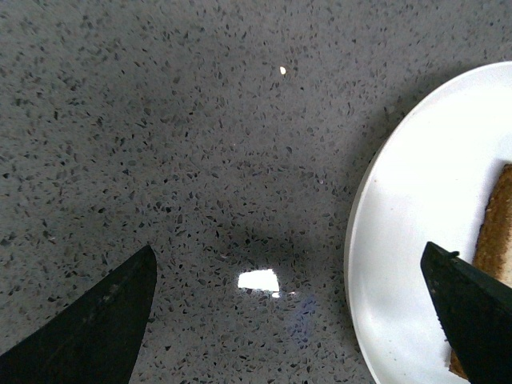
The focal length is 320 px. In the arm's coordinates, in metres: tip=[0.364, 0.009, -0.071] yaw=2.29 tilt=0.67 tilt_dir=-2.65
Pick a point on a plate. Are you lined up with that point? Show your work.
Plate: at (427, 184)
Where the gripper would land if it went straight down: (263, 249)
Gap right in the image ≈ 0.081 m
Gap up in the image ≈ 0.033 m
Image right, in the arm's axes = (cos(yaw), sin(yaw)) = (cos(2.29), sin(2.29)) = (-0.659, 0.752)
Image up, in the arm's axes = (-sin(yaw), cos(yaw)) = (-0.752, -0.659)
Move = gap right × image right + gap up × image up = 0.081 × (-0.659, 0.752) + 0.033 × (-0.752, -0.659) = (-0.078, 0.039) m
New position = tip + move = (0.364, 0.009) + (-0.078, 0.039) = (0.286, 0.048) m
Distance to move = √((-0.078)² + 0.039²) = 0.087 m
Lined up (within 0.02 m)? 0.087 ≥ 0.02, so no
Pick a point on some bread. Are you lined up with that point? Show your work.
Bread: at (493, 256)
Where the gripper would land if it went straight down: (263, 249)
Gap right in the image ≈ 0.113 m
Gap up in the image ≈ -0.002 m
Image right, in the arm's axes = (cos(yaw), sin(yaw)) = (cos(2.29), sin(2.29)) = (-0.659, 0.752)
Image up, in the arm's axes = (-sin(yaw), cos(yaw)) = (-0.752, -0.659)
Move = gap right × image right + gap up × image up = 0.113 × (-0.659, 0.752) + (-0.002) × (-0.752, -0.659) = (-0.073, 0.086) m
New position = tip + move = (0.364, 0.009) + (-0.073, 0.086) = (0.291, 0.095) m
Distance to move = √((-0.073)² + 0.086²) = 0.113 m
Lined up (within 0.02 m)? 0.113 ≥ 0.02, so no
